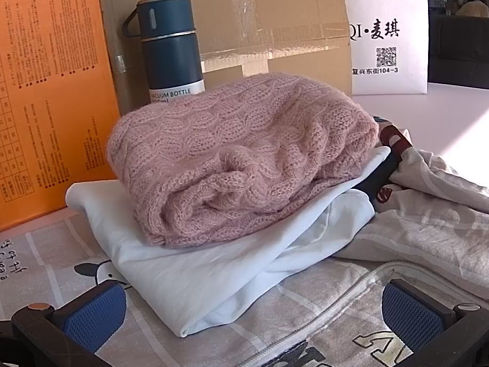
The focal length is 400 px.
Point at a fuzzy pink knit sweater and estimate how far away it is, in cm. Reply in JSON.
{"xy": [212, 166], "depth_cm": 25.2}
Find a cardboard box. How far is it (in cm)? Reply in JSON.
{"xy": [28, 67], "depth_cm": 39.2}
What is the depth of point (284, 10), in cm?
57.2
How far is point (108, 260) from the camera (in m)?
0.30
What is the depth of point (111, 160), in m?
0.29
